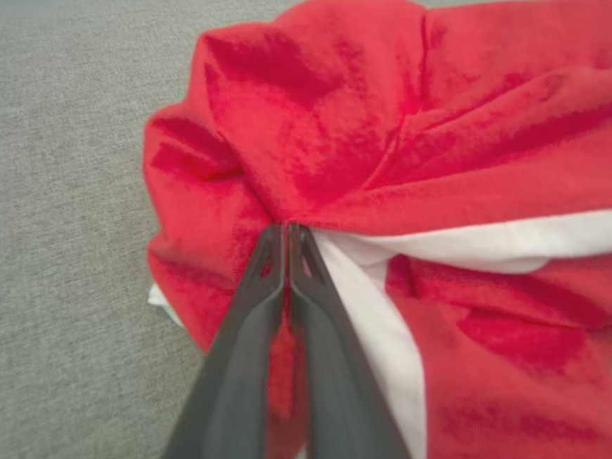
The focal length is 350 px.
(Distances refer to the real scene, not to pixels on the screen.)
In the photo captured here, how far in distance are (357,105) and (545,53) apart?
0.06 metres

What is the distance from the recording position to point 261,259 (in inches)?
3.42

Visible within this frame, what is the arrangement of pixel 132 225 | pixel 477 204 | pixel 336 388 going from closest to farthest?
pixel 336 388
pixel 477 204
pixel 132 225

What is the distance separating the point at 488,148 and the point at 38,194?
160mm

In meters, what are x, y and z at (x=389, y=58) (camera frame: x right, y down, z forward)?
(0.027, -0.056, 0.113)

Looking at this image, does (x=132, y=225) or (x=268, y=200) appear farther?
(x=132, y=225)

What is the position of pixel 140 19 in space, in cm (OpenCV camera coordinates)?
(-10.1, -13.0, 19.7)

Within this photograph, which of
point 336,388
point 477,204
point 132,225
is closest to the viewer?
point 336,388

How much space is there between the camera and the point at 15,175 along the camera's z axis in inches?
4.98

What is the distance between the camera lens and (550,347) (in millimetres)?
112

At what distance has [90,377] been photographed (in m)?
0.10

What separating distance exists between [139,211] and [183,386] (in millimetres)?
67

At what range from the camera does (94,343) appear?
0.10 metres

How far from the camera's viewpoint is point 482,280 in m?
0.11

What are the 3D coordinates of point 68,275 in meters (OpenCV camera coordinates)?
(-0.082, 0.016, 0.113)

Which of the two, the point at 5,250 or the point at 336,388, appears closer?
the point at 336,388

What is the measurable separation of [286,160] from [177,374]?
7.5 cm

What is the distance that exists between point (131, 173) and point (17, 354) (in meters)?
0.07

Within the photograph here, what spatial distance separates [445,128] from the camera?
106 mm

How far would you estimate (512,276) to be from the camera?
0.11 metres

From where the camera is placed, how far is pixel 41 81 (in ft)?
0.51

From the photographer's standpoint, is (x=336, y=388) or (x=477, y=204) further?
(x=477, y=204)

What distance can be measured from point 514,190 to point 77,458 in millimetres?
143
